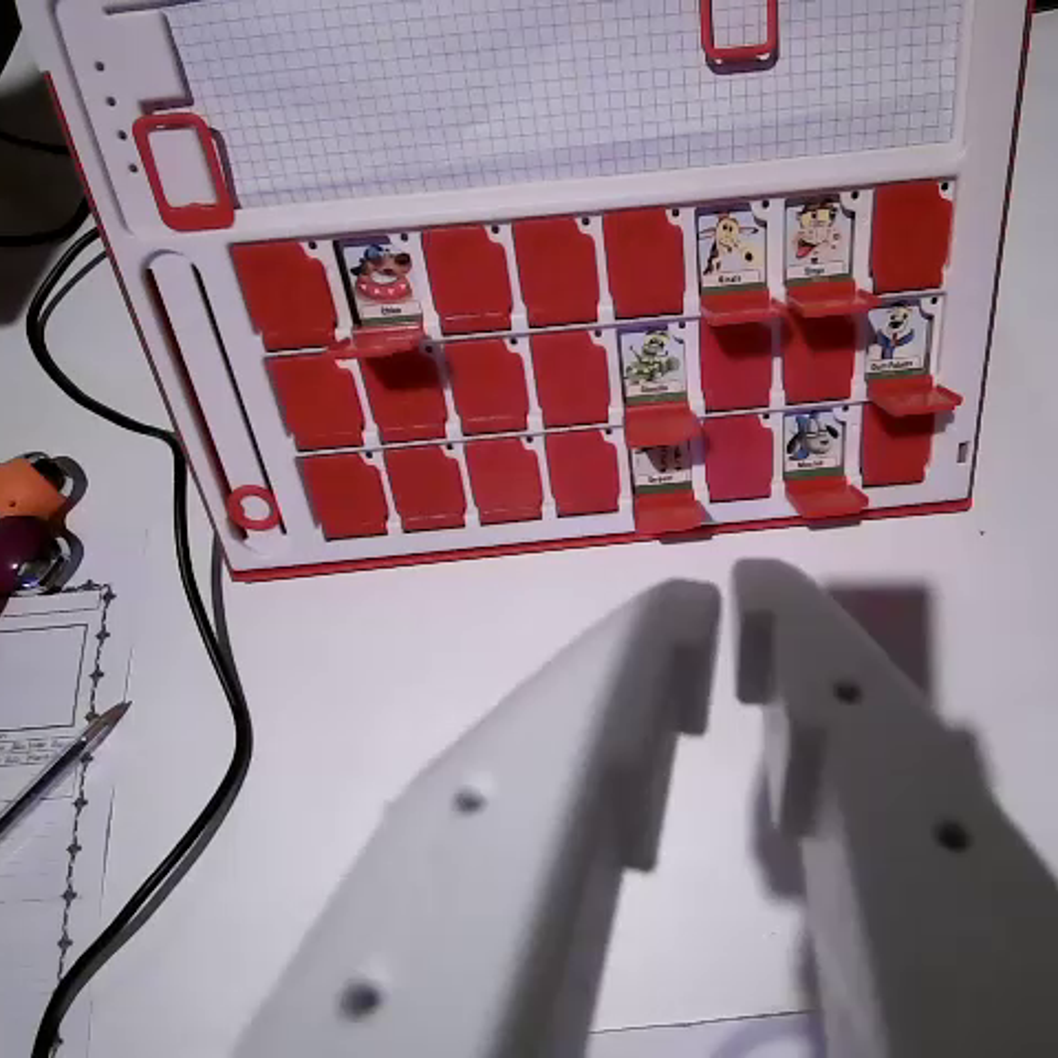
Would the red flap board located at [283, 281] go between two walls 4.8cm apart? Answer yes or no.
Yes
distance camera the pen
Around 30.4cm.
